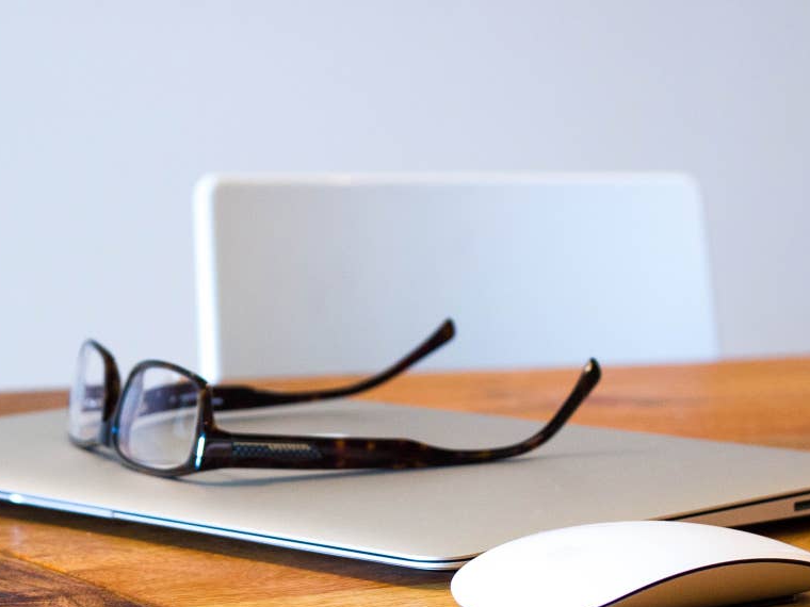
[request] What's the range from the camera to the silver laptop at column 374, row 501?
[reply] Depth: 671 mm.
[request] What's the end-to-end length of the eyeglasses at column 197, row 443?
[reply] It measures roughly 164 mm.
[request] how far away is the computer mouse at column 632, row 574 from the camera in this shot
[reply] Its depth is about 560 mm.
[request] Estimate how far from the lens the eyeglass lens at column 159, row 419 is.
[reply] I'd say 737 mm.
[request] Estimate how far from the lens the eyeglasses at column 197, row 443 is.
[reply] The depth is 696 mm.
